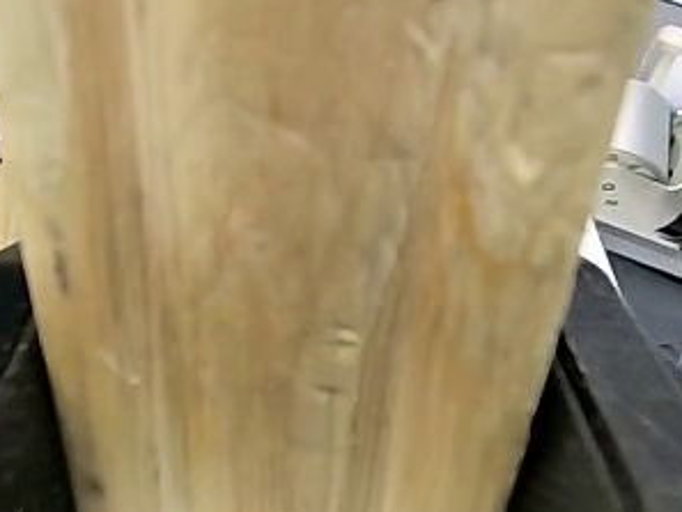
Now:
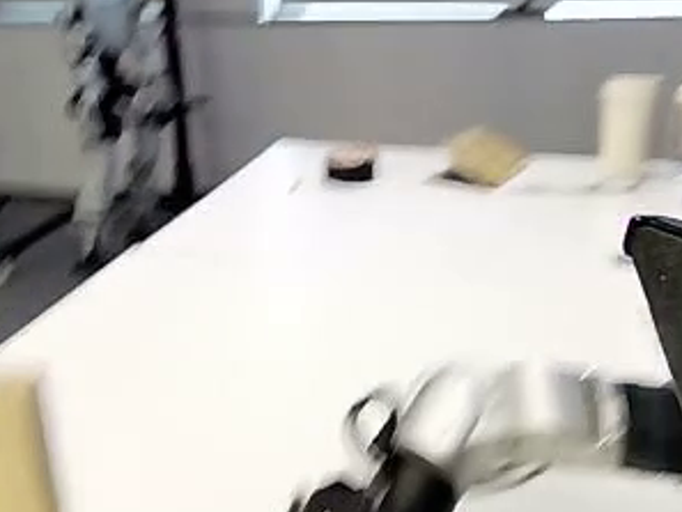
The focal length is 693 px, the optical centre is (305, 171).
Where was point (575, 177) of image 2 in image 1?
hidden
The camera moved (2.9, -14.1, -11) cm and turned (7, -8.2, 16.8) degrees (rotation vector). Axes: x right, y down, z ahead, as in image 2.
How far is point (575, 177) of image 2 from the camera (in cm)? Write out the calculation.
Match in image 1: hidden, so can't triangulate
Depth by eye ≈ 127.0 cm
